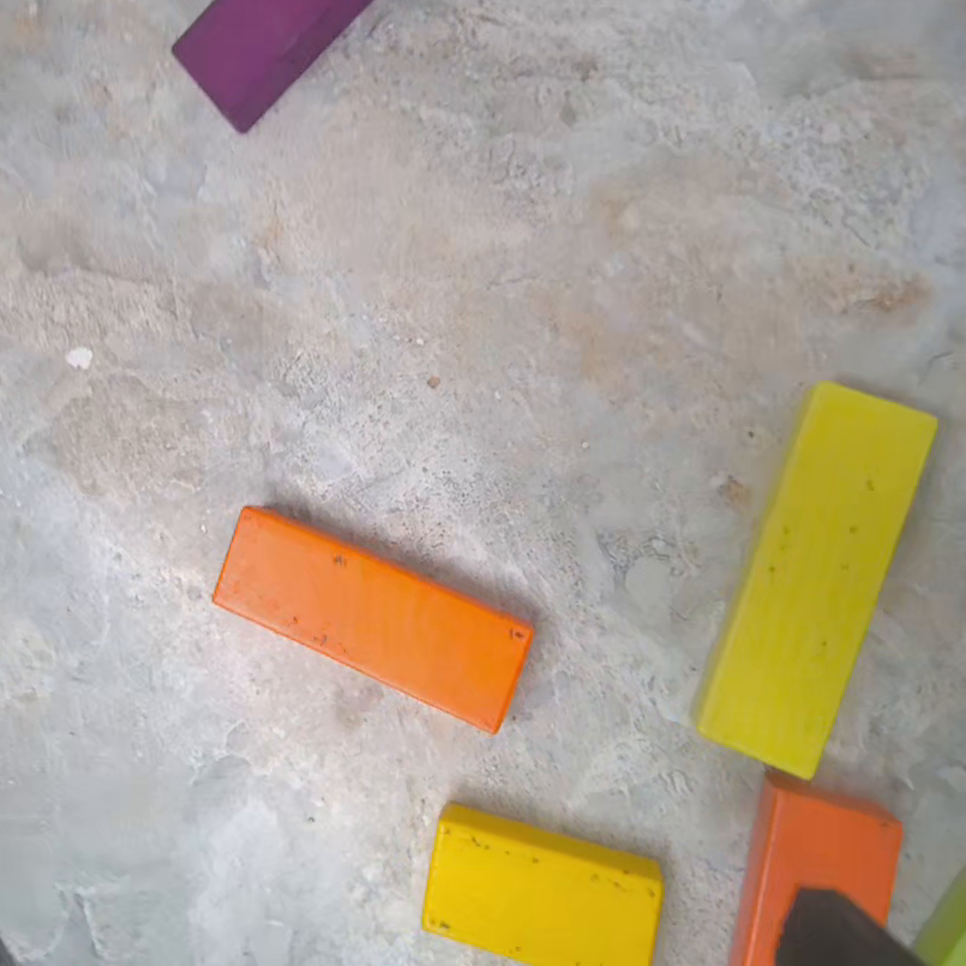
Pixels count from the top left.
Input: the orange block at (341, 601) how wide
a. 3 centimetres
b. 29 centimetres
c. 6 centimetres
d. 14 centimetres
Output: a
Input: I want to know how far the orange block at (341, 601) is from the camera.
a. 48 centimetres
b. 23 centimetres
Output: b
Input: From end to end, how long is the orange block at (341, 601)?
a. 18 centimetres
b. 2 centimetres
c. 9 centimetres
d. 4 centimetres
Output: c
